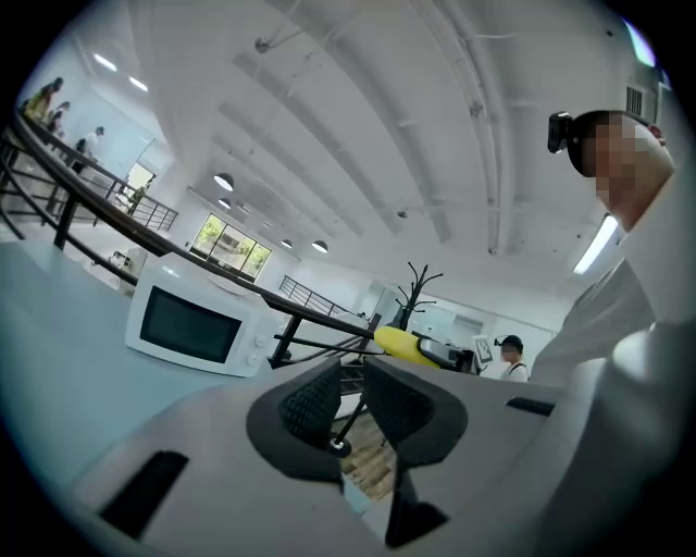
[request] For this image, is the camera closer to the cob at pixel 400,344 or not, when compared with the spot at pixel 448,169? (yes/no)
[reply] yes
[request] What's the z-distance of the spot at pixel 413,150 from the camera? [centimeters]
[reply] The spot at pixel 413,150 sits about 213.8 centimeters away.
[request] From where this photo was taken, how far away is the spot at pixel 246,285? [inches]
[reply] Roughly 29.0 inches.
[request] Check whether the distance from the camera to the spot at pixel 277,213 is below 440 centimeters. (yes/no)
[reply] no
